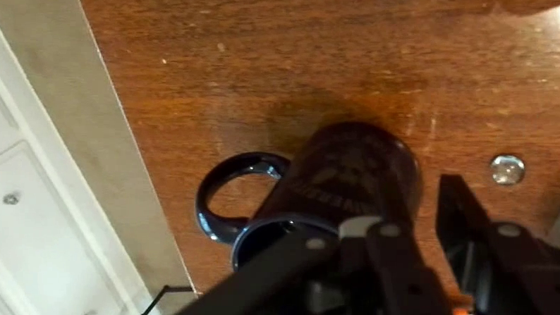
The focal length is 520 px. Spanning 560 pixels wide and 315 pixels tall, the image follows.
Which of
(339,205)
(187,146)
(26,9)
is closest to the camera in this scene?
(339,205)

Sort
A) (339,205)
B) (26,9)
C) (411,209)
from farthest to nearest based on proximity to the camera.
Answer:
1. (26,9)
2. (411,209)
3. (339,205)

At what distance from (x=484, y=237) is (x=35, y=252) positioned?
5.159ft

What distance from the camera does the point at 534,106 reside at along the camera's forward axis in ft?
0.844

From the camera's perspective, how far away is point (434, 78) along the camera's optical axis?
27.1cm

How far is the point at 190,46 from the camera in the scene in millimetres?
320

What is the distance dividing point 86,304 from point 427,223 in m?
1.520

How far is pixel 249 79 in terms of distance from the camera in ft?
1.035

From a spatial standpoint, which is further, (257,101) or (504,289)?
(257,101)

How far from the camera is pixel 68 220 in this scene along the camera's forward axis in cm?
159.3

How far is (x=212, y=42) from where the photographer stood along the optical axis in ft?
1.026

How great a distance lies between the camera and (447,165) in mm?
293

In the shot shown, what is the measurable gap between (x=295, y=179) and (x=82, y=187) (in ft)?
4.975

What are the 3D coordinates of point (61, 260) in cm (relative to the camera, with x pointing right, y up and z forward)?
(-63.1, -29.9, 155.8)

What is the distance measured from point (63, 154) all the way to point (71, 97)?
200mm

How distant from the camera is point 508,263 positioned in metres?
0.107

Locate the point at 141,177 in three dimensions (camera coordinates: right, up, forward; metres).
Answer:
(-0.403, -0.060, 1.554)

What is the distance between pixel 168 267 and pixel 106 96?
0.609m

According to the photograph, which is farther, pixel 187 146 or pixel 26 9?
pixel 26 9

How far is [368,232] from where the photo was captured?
12.7 centimetres

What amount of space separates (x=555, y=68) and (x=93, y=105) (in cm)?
139.8

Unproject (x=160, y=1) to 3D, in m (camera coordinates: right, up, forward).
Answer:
(-0.070, 0.092, 0.312)

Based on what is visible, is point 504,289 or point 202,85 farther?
point 202,85
